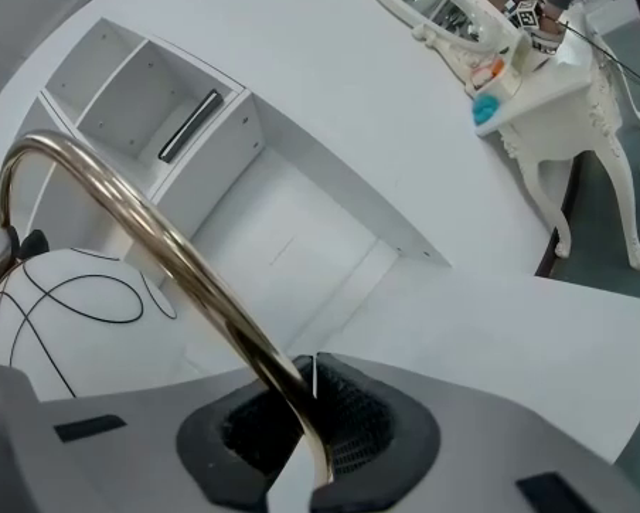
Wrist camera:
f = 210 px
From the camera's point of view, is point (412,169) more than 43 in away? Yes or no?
No
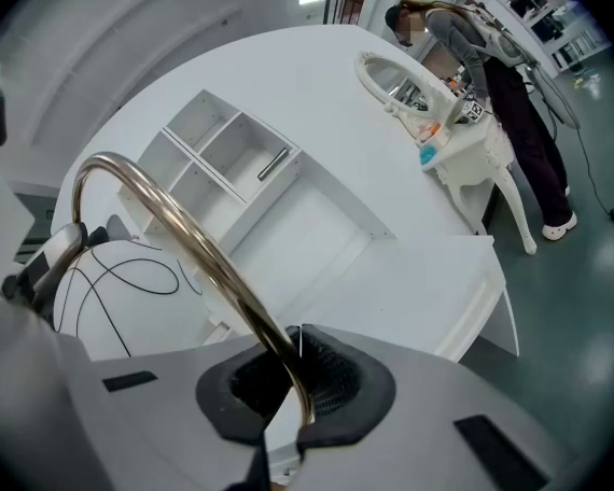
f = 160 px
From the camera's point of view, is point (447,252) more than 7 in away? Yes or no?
Yes
